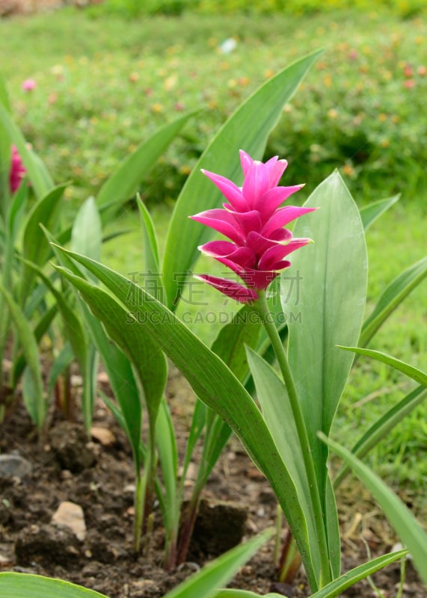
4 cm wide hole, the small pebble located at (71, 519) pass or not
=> yes
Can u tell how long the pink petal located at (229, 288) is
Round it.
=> ~4 cm
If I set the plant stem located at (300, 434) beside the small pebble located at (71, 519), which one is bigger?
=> the plant stem
